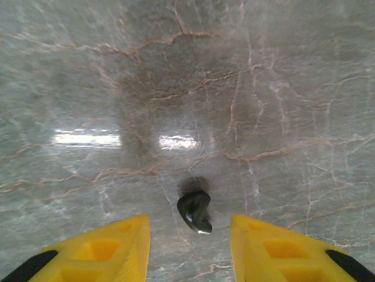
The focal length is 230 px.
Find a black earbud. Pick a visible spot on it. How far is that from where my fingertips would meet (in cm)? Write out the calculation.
Where the fingertips would meet: pixel (190, 225), depth ≈ 9.3 cm
Black earbud: pixel (195, 212), depth ≈ 10.9 cm
Forward = object depth - fingertip depth = 10.9 - 9.3 = 1.6 cm
Right of the fingertips ≈ 0.2 cm
Down from the fingertips ≈ 0.0 cm
Total distance = √(forward² + right² + down²) = √(1.6² + 0.2² + 0.0²) = 1.6 cm
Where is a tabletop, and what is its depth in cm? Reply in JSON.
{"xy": [246, 88], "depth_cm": 8.8}
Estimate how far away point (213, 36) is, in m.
0.078
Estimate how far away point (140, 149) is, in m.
0.101
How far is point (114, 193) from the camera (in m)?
0.114
